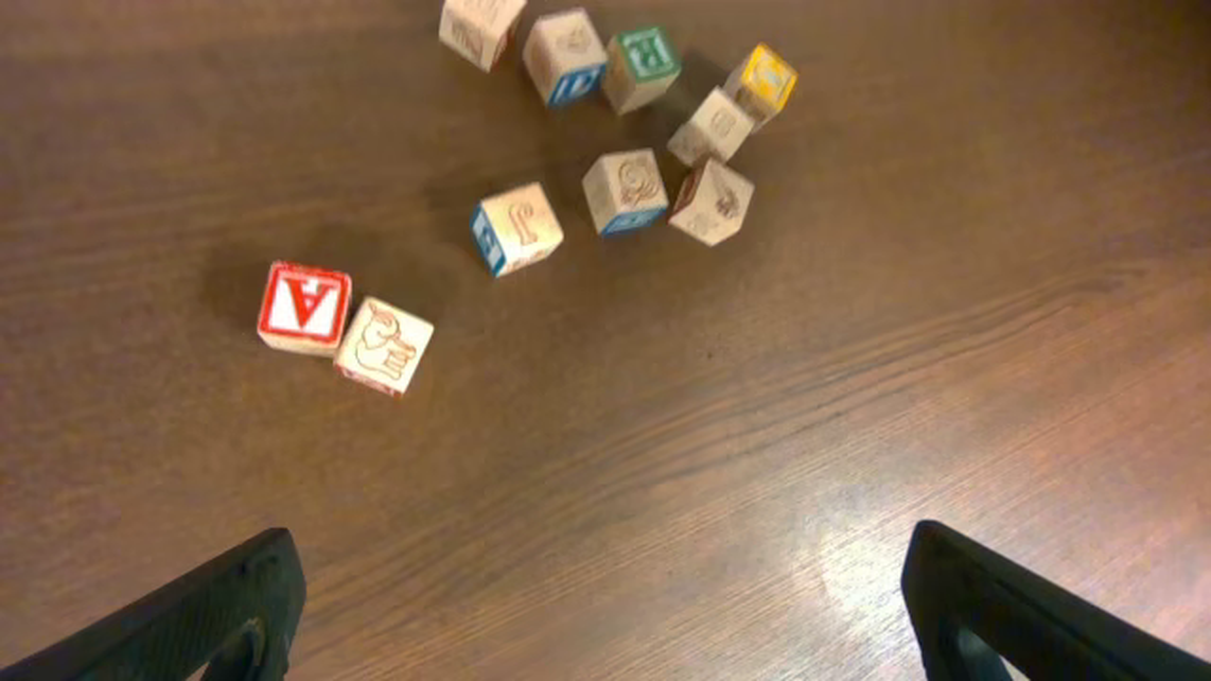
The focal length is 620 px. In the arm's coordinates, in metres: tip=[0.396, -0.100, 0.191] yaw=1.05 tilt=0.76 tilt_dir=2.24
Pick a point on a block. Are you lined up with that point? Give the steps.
Block: pixel (305, 305)
Where the gripper would land if it went straight down: (456, 511)
Gap right in the image ≈ -0.068 m
Gap up in the image ≈ 0.081 m
Image right, in the arm's axes = (cos(yaw), sin(yaw)) = (cos(1.05), sin(1.05)) = (0.498, 0.867)
Image up, in the arm's axes = (-sin(yaw), cos(yaw)) = (-0.867, 0.498)
Move = gap right × image right + gap up × image up = -0.068 × (0.498, 0.867) + 0.081 × (-0.867, 0.498) = (-0.104, -0.019) m
Target = tip + move = (0.396, -0.100) + (-0.104, -0.019) = (0.292, -0.119) m
Distance to move = √((-0.104)² + (-0.019)²) = 0.106 m
Lined up (within 0.02 m)? 0.106 ≥ 0.02, so no
